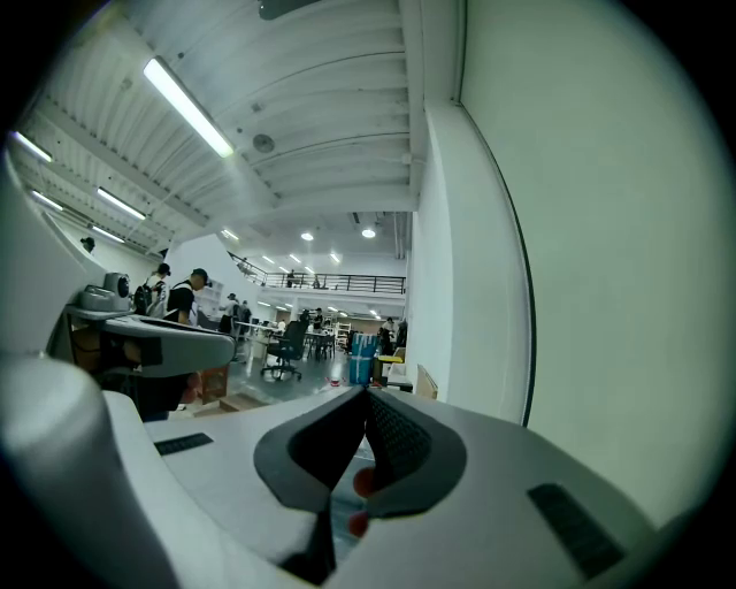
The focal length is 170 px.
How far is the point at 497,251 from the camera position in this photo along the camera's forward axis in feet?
1.481

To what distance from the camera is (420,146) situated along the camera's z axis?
4.137 feet

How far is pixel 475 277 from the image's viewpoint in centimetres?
44.7

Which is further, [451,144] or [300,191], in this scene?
[300,191]

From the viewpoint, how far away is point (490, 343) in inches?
15.61

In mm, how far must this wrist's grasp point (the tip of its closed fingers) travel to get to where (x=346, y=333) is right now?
4349

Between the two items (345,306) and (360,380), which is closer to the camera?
(360,380)

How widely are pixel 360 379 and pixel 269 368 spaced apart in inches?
65.56

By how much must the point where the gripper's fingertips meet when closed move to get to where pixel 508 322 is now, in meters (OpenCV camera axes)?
(0.402, 0.021, 0.292)

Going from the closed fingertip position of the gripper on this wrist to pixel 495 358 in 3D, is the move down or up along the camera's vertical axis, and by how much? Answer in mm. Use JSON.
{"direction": "down", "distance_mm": 114}

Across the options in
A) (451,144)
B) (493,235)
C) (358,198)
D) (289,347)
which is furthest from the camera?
(289,347)

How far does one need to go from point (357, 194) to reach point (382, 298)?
265.7 cm

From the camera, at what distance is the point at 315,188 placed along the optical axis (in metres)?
2.080

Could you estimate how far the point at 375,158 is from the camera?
1.572 meters

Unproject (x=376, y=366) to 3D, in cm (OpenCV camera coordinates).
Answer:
(16.9, 124.9, 292.6)

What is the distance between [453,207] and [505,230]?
0.627ft

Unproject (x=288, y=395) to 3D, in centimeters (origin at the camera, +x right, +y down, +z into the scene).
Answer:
(-108.2, 136.0, 205.5)

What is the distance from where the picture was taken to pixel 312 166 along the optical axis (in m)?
1.734

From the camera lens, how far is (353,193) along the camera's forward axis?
203.8 cm

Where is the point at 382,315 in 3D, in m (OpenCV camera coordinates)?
(0.397, 0.517, 4.447)

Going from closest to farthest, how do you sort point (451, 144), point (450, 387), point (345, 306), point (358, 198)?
1. point (450, 387)
2. point (451, 144)
3. point (358, 198)
4. point (345, 306)

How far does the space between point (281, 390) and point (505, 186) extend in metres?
3.019

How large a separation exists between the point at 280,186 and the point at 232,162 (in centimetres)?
72.0

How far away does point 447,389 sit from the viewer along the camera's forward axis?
0.390 metres

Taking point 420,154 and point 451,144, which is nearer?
point 451,144

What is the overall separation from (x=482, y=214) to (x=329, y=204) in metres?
2.023

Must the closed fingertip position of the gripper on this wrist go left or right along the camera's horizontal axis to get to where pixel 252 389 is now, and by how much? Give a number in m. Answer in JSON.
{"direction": "left", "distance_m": 1.612}
